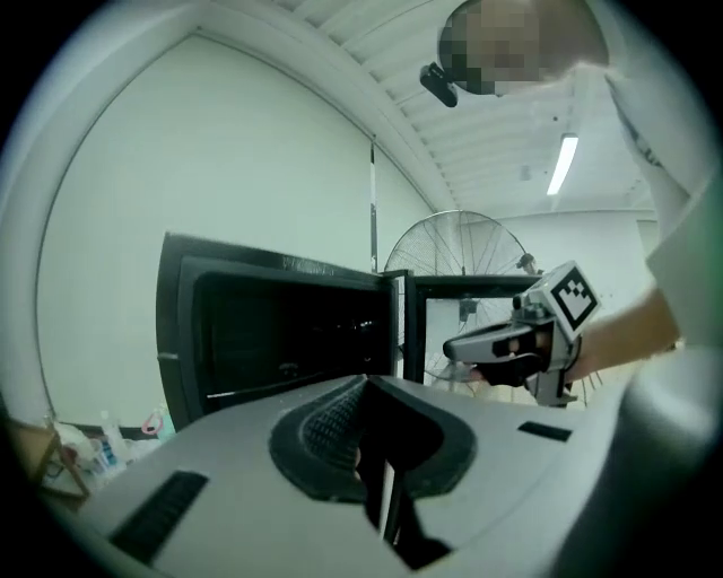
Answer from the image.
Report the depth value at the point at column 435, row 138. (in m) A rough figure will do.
~1.54 meters
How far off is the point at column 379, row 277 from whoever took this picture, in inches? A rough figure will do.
~13 inches
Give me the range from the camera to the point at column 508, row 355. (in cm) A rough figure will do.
~15 centimeters
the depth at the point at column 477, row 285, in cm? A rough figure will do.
~28 centimeters
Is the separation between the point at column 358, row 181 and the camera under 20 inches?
no
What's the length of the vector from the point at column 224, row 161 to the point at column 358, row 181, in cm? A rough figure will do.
~92 centimeters
